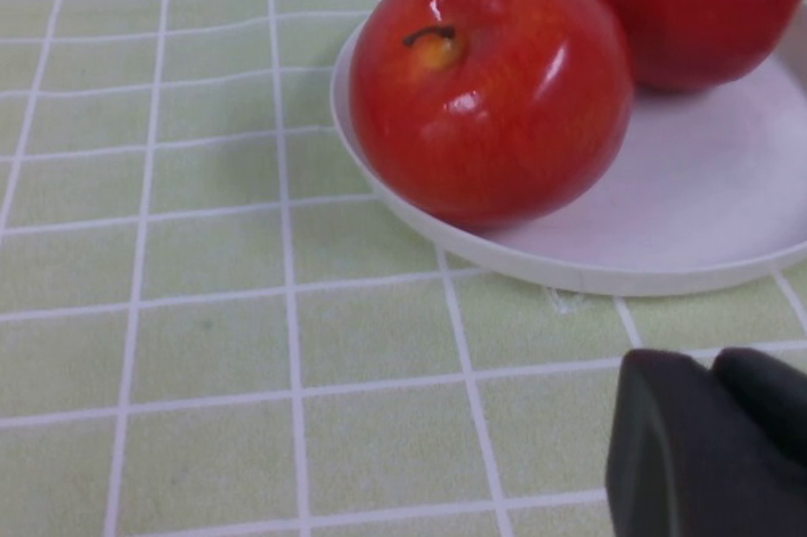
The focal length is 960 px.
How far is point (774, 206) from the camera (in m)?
0.31
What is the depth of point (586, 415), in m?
0.26
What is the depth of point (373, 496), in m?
0.24
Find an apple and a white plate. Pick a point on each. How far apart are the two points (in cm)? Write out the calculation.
Apple: pixel (492, 85), depth: about 26.3 cm
White plate: pixel (718, 193), depth: about 31.6 cm
Difference in the image plane: about 8.7 cm
Depth difference = 31.6 - 26.3 = 5.3 cm
Total distance = sqrt(difference in the image plane^2 + depth difference^2) = sqrt(8.7^2 + 5.3^2) = 10.2 cm
